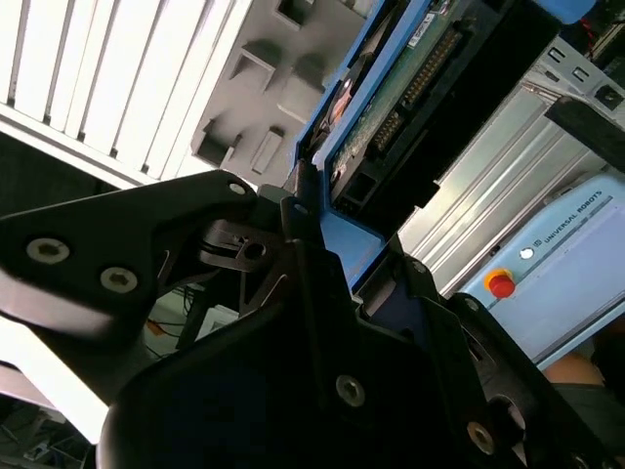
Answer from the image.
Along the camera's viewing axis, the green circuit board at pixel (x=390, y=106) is 127 millimetres out.
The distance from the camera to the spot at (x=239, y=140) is 437 millimetres.
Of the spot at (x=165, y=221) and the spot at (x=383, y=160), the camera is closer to the spot at (x=165, y=221).
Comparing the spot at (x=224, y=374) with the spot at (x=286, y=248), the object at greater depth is the spot at (x=286, y=248).
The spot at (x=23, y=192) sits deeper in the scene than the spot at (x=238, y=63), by 1061 millimetres.
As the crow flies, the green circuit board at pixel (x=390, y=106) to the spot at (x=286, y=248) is 61 millimetres.
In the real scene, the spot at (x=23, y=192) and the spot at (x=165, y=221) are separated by 1700 millimetres, point to point.
